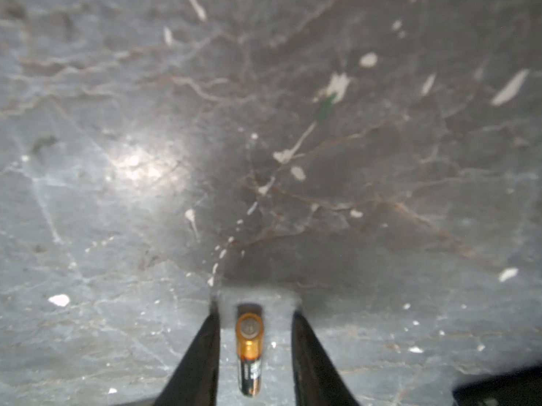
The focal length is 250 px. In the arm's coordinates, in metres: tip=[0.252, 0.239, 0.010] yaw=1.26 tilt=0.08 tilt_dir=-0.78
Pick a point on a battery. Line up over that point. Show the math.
Battery: pixel (248, 327)
Where the gripper would land: (254, 327)
Gap right in the picture ≈ -0.002 m
Gap up in the picture ≈ 0.004 m
Picture right, in the arm's axes = (cos(yaw), sin(yaw)) = (cos(1.26), sin(1.26)) = (0.306, 0.952)
Picture up, in the arm's axes = (-sin(yaw), cos(yaw)) = (-0.952, 0.306)
Move = gap right * picture right + gap up * picture up = -0.002 * (0.306, 0.952) + 0.004 * (-0.952, 0.306) = (-0.004, -0.001) m
New position = tip + move = (0.252, 0.239) + (-0.004, -0.001) = (0.248, 0.238) m
Distance to move = sqrt((-0.004)^2 + (-0.001)^2) = 0.004 m
Lined up already (within 0.02 m)? 0.004 < 0.02, so yes
